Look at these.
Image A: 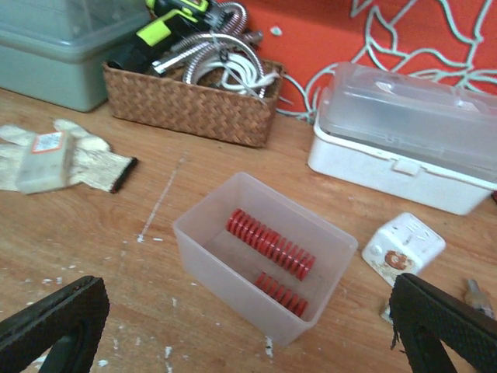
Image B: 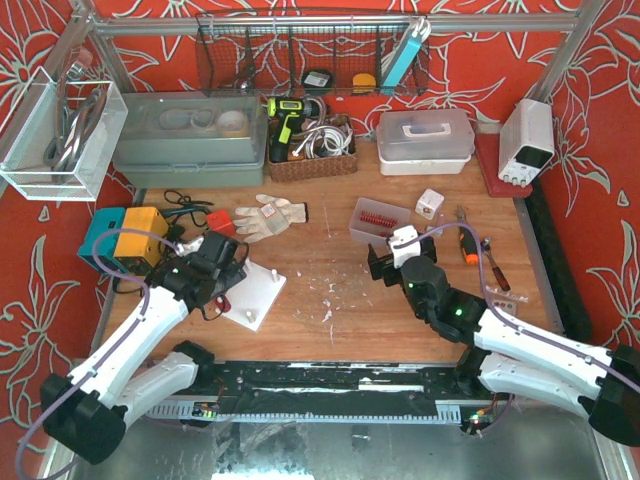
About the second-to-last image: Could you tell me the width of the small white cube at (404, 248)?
The estimated width of the small white cube at (404, 248) is 7.7 cm.
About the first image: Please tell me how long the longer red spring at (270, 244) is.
The true length of the longer red spring at (270, 244), not its pixel size, is 10.1 cm.
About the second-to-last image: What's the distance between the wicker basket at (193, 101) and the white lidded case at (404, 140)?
The white lidded case at (404, 140) lies at a distance from the wicker basket at (193, 101) of about 29.7 cm.
